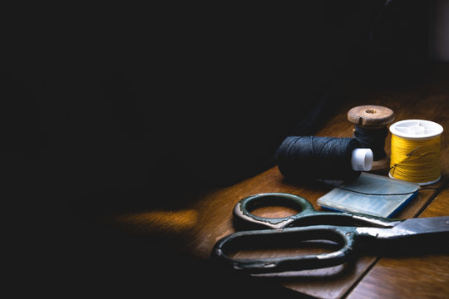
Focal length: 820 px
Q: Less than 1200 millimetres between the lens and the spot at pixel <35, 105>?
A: yes
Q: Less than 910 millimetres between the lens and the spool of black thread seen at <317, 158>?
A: yes
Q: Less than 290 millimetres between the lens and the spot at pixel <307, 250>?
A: no
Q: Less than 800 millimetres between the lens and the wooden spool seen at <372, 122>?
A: yes
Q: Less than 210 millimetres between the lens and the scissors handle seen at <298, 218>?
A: no
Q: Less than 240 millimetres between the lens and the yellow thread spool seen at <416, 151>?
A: no
